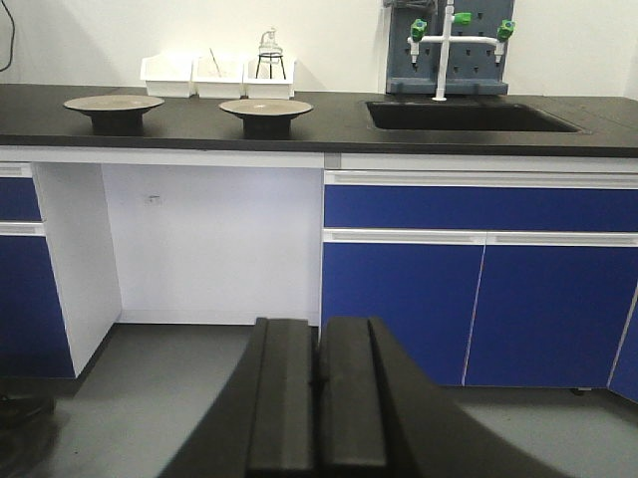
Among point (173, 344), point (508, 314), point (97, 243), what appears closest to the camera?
point (508, 314)

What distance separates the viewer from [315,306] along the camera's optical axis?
1.684 m

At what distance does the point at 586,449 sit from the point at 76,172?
1497 mm

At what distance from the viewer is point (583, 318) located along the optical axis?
1273 mm

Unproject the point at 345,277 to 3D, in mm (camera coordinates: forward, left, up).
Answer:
(1231, -65, -135)

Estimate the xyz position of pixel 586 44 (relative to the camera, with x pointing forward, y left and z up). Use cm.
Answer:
(172.7, -92.6, 62.3)

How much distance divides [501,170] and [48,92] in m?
1.405

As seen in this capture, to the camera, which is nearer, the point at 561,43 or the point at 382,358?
the point at 382,358

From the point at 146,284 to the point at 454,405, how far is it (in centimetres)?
169.0

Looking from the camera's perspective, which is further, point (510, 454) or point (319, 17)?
point (319, 17)

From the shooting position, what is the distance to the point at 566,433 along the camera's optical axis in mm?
1286

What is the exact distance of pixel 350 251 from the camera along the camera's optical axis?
120.3cm

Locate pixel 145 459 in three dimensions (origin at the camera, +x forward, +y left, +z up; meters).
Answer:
(1.206, 0.423, -0.574)

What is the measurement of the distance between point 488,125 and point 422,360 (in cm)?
77.8

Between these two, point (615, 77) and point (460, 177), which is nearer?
point (460, 177)

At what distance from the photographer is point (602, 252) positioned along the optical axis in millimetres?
1202

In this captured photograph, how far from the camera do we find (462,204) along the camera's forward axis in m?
1.154

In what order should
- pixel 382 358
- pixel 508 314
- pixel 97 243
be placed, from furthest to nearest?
pixel 97 243 > pixel 508 314 > pixel 382 358

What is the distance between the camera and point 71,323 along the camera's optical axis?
1.339 meters

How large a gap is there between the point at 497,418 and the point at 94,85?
1.691 m

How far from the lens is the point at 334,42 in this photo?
170.6 centimetres

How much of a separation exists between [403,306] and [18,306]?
3.223ft

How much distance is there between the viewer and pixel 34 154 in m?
1.098
